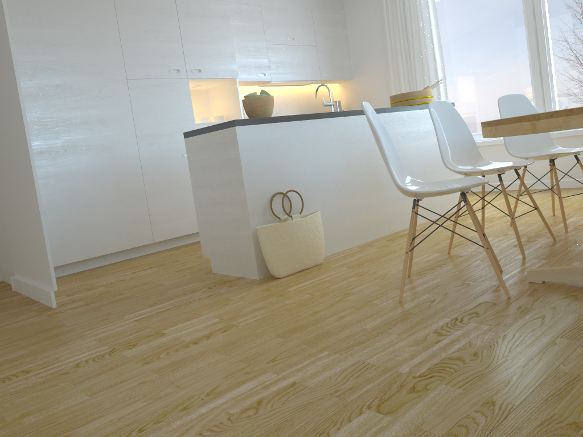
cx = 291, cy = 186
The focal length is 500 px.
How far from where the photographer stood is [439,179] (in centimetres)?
427

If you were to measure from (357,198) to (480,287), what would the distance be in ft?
4.70

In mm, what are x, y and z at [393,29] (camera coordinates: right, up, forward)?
(1208, 1865, 5988)

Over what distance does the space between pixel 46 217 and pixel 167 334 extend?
7.18 ft

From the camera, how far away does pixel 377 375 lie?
1.55 metres

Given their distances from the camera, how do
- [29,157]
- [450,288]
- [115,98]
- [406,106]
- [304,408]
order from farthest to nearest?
[115,98] → [406,106] → [29,157] → [450,288] → [304,408]

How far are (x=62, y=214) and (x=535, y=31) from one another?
4644mm

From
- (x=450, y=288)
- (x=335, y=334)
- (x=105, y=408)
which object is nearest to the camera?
(x=105, y=408)

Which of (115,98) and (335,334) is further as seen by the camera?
(115,98)

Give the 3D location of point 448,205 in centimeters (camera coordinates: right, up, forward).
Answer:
(136, -16, 435)

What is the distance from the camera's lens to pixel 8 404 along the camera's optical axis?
1725 millimetres

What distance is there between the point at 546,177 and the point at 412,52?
2015 millimetres

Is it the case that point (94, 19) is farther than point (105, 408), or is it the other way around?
point (94, 19)

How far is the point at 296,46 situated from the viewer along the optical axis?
5.99 metres

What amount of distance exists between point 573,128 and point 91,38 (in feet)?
12.4

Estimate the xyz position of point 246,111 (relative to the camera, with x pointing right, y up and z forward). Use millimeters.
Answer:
(-288, 481, 3207)

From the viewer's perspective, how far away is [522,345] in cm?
161

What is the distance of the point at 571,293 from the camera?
2003mm

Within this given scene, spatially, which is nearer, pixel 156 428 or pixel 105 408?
pixel 156 428

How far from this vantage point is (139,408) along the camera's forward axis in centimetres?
156

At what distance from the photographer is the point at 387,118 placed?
12.6ft

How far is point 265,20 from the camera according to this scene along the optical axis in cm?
569

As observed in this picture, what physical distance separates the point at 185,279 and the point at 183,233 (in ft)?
4.75
